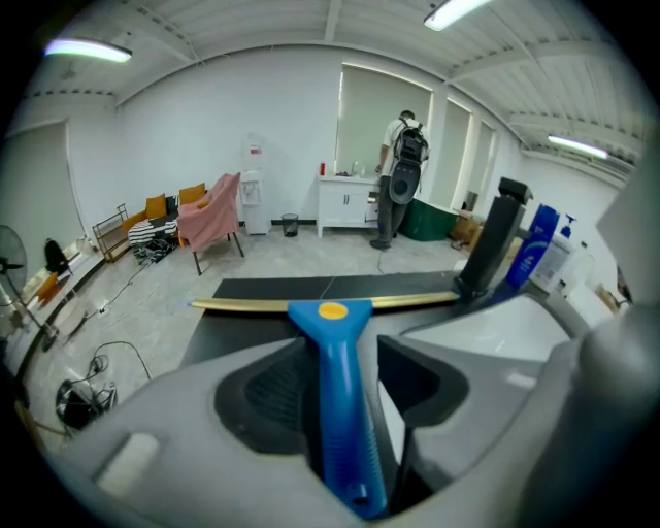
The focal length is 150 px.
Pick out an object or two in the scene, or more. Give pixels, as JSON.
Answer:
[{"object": "blue handle", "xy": [340, 413]}]

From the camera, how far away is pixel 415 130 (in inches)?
46.74

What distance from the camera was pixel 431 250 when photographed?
202.6 cm

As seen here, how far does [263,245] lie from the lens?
5.878 ft

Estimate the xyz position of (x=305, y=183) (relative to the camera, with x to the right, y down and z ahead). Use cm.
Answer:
(-44.2, -113.9, 209.2)

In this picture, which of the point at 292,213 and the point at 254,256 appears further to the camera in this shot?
the point at 292,213

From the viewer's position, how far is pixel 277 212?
223.7 cm

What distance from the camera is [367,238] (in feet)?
7.035

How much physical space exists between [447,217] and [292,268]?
236.2cm

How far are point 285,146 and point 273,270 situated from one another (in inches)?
66.32

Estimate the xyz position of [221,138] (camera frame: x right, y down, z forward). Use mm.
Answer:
(-1575, -1685, 1503)

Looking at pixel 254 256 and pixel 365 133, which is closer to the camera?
pixel 254 256

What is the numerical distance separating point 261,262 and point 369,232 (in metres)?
1.572

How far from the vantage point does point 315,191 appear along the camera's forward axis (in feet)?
7.140

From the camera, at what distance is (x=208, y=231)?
3.967 feet

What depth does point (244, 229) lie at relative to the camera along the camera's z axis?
2139mm

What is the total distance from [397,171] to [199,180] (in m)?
2.715

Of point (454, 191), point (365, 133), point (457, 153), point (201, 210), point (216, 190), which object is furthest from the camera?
point (454, 191)
